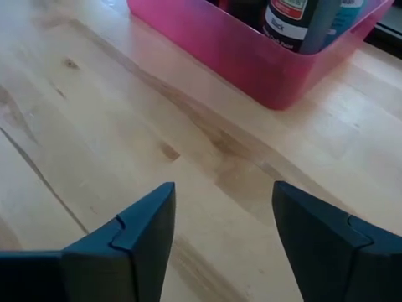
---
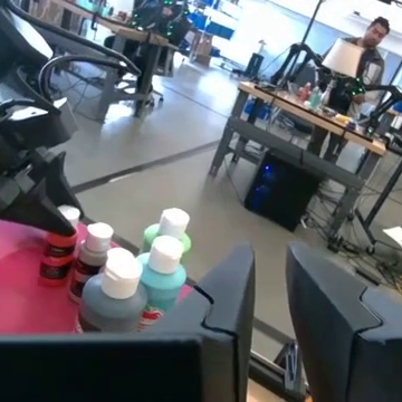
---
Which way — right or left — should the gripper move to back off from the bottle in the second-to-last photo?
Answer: Left.
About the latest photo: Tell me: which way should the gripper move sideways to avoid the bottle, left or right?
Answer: Right.
